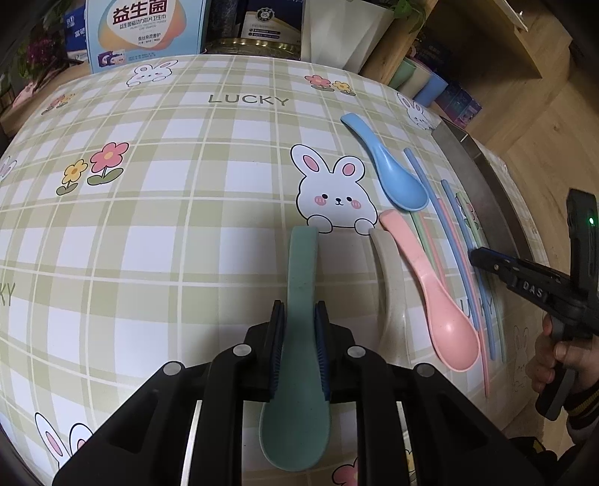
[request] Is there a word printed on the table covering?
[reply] Yes, it says "LUCKY".
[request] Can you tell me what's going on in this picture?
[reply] A black gripper is positioned over a green spoon on a checked tablecloth with bunnies and flowers, with other colourful spoons and thin sticks lying nearby.
[request] Would you say pixel [407, 371] lies more than 0.1 m from where the camera is?
[reply] Nope
[request] Looking at this photo, is pixel [326, 413] farther from the camera than the cloth near [149, 224]?
[reply] Nope
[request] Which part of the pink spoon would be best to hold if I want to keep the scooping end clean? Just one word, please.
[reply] Handle
